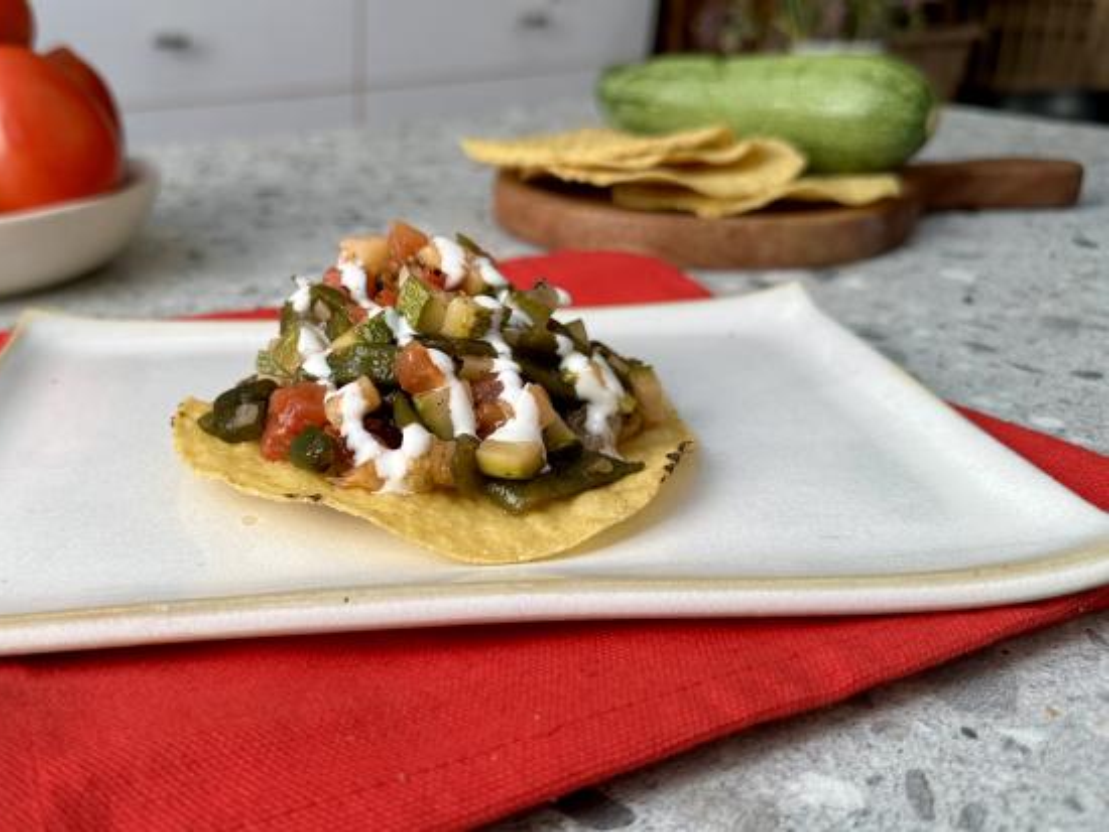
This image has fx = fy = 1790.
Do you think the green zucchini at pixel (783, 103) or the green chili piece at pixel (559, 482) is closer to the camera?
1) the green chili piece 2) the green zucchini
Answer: 1)
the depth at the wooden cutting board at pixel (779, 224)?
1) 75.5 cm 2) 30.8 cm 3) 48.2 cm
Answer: 1)
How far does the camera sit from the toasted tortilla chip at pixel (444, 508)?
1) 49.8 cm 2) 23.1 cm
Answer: 1)
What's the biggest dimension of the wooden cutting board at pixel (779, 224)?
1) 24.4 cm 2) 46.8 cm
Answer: 1)
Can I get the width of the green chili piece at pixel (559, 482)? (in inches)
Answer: 0.4 in
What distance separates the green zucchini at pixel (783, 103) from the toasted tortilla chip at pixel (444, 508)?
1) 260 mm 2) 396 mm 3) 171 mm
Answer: 2)
